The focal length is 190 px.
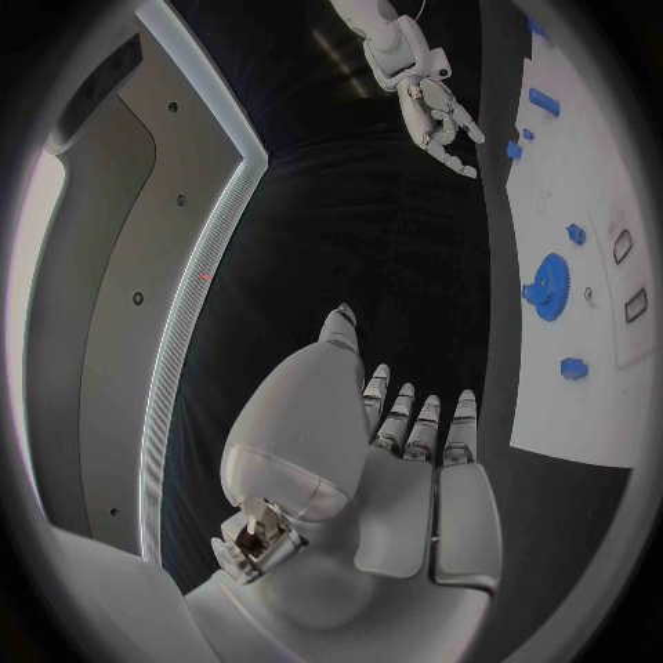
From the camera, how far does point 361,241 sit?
789 millimetres

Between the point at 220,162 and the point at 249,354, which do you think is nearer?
the point at 249,354

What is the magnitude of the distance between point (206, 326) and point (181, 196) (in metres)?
0.763

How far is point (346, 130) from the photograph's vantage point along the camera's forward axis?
1.055m

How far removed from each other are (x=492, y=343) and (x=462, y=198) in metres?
0.696

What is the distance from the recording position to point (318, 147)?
45.82 inches

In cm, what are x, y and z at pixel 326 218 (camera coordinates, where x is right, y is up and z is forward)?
(-4.1, 47.1, 90.5)

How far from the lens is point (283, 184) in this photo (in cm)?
116.7

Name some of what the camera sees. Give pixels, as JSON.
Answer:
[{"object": "gear", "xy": [551, 289]}]

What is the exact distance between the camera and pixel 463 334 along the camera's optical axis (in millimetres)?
545

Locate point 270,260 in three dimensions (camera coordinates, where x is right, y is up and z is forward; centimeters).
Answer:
(-36.0, 32.2, 98.2)

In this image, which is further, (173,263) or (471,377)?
(173,263)

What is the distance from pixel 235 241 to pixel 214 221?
22.8cm

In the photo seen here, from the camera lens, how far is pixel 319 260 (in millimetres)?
846

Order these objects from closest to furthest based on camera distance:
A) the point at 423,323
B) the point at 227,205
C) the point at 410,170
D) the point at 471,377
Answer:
the point at 471,377, the point at 423,323, the point at 410,170, the point at 227,205

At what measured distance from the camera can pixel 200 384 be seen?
96.0cm

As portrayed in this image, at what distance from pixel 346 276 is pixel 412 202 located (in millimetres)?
430

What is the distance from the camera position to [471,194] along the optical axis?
64.8cm
